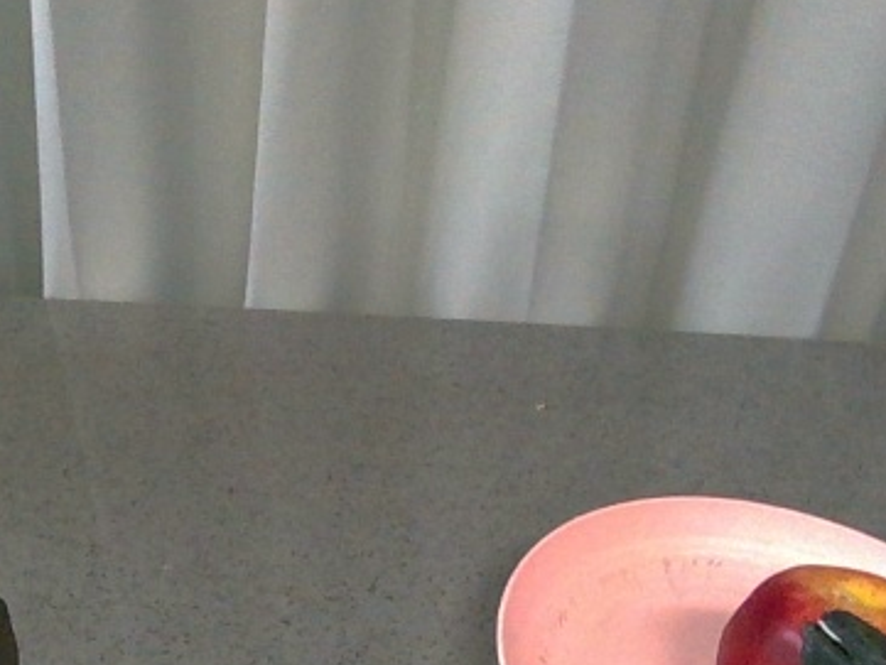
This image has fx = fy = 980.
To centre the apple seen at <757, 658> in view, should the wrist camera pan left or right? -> Right
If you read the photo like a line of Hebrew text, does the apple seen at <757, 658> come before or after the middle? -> Before
